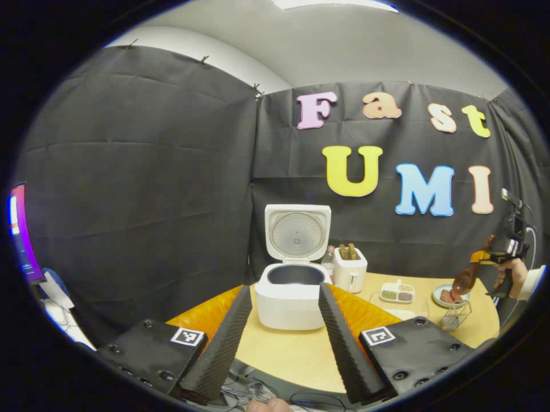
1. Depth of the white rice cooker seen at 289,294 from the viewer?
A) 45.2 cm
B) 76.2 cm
A
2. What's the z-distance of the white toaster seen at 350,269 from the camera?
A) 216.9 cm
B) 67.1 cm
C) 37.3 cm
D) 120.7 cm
B
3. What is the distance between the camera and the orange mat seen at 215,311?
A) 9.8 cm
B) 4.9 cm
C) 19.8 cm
A
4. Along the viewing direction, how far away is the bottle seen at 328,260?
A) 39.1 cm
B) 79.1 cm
B
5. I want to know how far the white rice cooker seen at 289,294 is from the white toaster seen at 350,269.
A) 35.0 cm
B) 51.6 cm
A
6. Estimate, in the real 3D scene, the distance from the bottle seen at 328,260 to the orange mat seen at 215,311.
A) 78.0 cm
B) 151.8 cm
A
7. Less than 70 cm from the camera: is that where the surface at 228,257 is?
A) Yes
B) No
B
